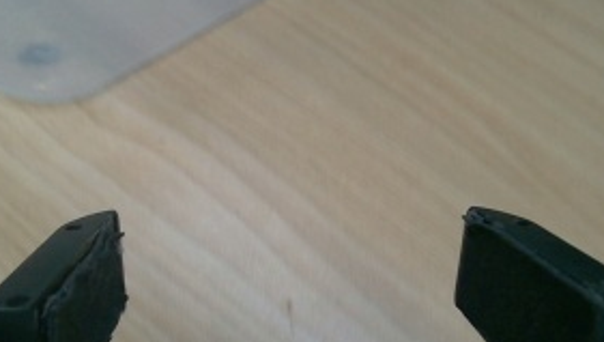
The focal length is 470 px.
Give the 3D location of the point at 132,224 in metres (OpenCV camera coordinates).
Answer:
(-0.055, 0.017, 0.145)

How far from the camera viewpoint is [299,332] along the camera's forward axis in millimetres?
140

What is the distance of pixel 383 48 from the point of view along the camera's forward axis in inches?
8.98

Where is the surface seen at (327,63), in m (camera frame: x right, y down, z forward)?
(0.011, -0.047, 0.212)

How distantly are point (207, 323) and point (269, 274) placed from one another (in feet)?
0.087

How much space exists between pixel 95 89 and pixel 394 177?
0.391 feet

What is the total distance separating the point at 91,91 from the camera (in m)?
0.171

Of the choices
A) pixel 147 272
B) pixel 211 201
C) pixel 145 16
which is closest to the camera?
pixel 147 272

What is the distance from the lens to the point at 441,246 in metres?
0.174

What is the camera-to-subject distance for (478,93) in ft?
0.749

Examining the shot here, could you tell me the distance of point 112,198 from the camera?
5.85 inches

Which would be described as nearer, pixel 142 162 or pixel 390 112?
pixel 142 162

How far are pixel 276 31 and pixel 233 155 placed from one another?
0.074 m

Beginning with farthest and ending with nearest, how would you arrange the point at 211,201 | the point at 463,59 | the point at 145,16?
the point at 463,59
the point at 145,16
the point at 211,201

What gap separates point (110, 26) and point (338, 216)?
0.122 meters

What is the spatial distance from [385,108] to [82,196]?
12.7cm

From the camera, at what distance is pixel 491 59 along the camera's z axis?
0.246 meters

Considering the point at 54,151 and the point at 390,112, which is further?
the point at 390,112

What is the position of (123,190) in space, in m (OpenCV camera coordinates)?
(-0.060, 0.006, 0.151)

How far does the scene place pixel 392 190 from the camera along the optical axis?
182mm

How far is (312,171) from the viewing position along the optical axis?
6.97 inches

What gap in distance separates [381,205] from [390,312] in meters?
0.041

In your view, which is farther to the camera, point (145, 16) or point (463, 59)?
point (463, 59)
